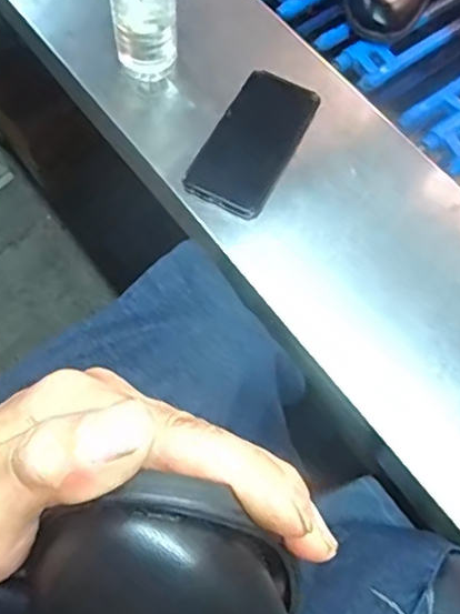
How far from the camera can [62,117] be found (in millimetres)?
1436

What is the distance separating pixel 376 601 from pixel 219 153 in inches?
16.04

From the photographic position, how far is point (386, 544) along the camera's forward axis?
490 millimetres

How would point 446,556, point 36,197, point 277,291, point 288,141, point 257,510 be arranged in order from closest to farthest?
point 257,510 < point 446,556 < point 277,291 < point 288,141 < point 36,197

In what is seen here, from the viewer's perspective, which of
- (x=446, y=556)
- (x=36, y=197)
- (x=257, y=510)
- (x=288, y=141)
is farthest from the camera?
(x=36, y=197)

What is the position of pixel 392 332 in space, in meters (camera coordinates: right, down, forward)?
(0.147, 0.023, 0.567)

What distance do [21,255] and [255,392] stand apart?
1087 mm

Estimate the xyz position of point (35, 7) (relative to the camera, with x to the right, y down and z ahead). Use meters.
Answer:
(-0.223, -0.343, 0.700)

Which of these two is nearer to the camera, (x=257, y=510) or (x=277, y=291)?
(x=257, y=510)

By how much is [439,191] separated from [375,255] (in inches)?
3.96

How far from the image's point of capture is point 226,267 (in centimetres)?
61.2

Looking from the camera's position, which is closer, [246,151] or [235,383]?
[235,383]

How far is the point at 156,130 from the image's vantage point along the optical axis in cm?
69.7

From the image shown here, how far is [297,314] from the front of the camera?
1.859ft

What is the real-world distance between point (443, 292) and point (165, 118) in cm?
36.2

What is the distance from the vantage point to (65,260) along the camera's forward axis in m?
1.447

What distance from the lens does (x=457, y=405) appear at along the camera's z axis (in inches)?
21.37

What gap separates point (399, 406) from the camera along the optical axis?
54.4 centimetres

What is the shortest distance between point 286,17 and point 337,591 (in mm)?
653

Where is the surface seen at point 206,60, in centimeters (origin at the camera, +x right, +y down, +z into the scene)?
(-2.7, -27.5, 68.5)

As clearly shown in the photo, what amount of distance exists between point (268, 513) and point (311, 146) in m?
0.511

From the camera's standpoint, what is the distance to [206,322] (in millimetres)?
500

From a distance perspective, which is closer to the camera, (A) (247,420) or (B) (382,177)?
(A) (247,420)
